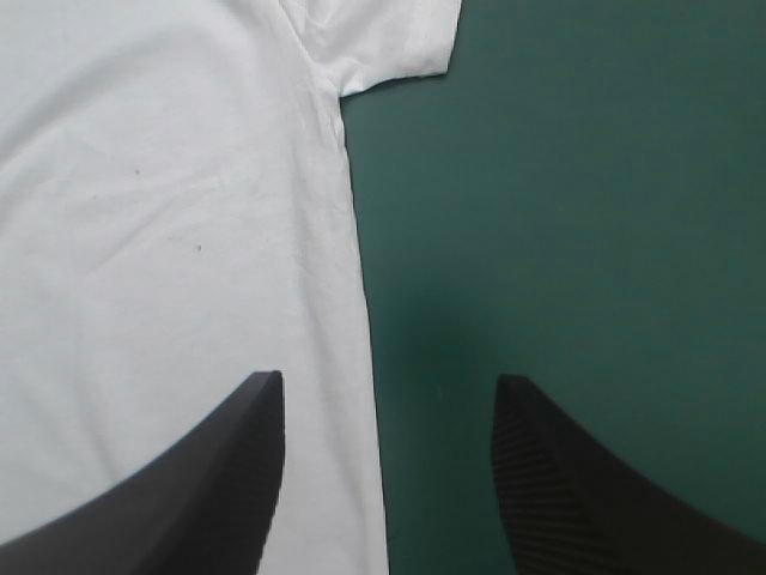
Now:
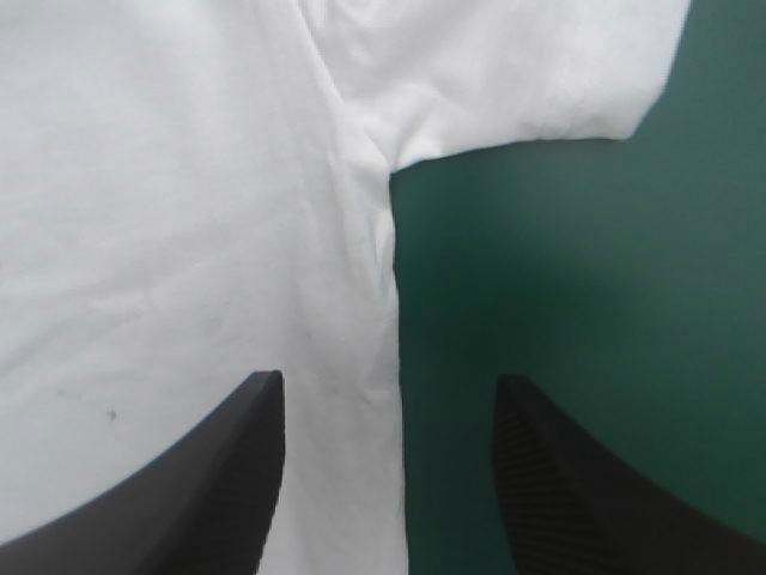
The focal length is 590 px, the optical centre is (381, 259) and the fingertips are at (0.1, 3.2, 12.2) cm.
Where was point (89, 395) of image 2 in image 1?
[186, 238]
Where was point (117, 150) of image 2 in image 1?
[203, 106]
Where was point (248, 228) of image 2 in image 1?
[271, 132]
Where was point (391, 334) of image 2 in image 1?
[347, 184]
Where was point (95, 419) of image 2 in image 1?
[189, 252]
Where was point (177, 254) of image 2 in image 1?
[234, 154]
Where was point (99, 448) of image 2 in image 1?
[192, 269]
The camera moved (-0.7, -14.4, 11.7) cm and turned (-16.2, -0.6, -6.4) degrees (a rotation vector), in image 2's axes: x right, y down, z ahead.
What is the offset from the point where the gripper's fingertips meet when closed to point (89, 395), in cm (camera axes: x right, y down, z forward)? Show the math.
Match in image 1: (186, 238)
Lens distortion: small
Without the rotation = (186, 238) rotated by (16.2, 0.6, 6.4) degrees = (195, 42)
Shift in y = 42 − 395 = -353 px
Pixels from centre = 42 − 259 = -217 px
Depth = (focal length × move down − pixels from centre × move ahead) / shift = (590 × (-14.4) − (-217) × 11.7) / (-353) = (-8496 − (-2538.9)) / (-353) = -5957.1 / (-353) = 16.9 cm
Right of the camera = (x − centre x) × depth / focal length = (89 − 381) × 16.9 / 590 = -8.4 cm
Down from the camera = (y − centre y) × depth / focal length = (395 − 259) × 16.9 / 590 = 3.9 cm
From the fingertips = (right, down, depth) − fingertips = (-8.4, 3.9, 16.9) − (0.1, 3.2, 12.2) = (-8.5, 0.7, 4.7) cm
Between the fingers? no
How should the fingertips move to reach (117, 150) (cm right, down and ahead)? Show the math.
Match in image 1: (203, 106)
Lens distortion: small
Without the rotation = (203, 106) rotated by (16.2, 0.6, 6.4) degrees = (217, -113)
Shift in y = -113 − 150 = -263 px
Pixels from centre = -113 − 259 = -372 px
Depth = (focal length × move down − pixels from centre × move ahead) / shift = (590 × (-14.4) − (-372) × 11.7) / (-263) = (-8496 − (-4352.4)) / (-263) = -4143.6 / (-263) = 15.8 cm
Right of the camera = (x − centre x) × depth / focal length = (117 − 381) × 15.8 / 590 = -7.1 cm
Down from the camera = (y − centre y) × depth / focal length = (150 − 259) × 15.8 / 590 = -2.9 cm
From the fingertips = (right, down, depth) − fingertips = (-7.1, -2.9, 15.8) − (0.1, 3.2, 12.2) = (-7.2, -6.1, 3.6) cm
Between the fingers? no
